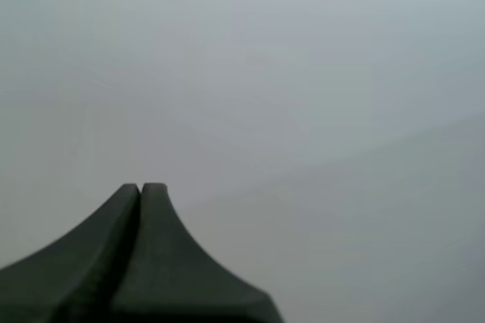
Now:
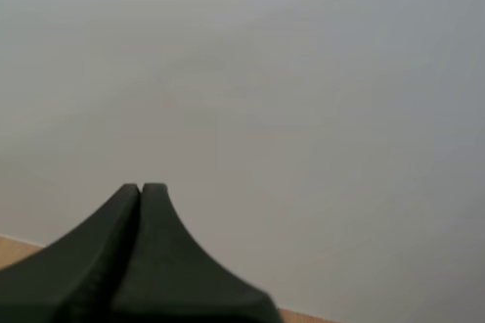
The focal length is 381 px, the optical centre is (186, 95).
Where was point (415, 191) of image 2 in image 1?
out of view
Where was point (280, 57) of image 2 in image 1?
hidden
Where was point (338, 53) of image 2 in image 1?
hidden
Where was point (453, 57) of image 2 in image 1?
[282, 268]
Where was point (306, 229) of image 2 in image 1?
out of view
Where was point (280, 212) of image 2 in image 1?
out of view
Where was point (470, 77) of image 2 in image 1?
[295, 283]
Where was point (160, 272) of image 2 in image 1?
on the gripper
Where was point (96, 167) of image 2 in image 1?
out of view
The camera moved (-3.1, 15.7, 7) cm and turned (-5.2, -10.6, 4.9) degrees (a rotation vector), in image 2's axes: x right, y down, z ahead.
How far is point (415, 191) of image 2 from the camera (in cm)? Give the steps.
In image 1: out of view, so can't triangulate
Estimated depth ~ 34.2 cm
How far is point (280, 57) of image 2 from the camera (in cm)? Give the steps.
In image 1: hidden, so can't triangulate
Estimated depth ~ 31.8 cm
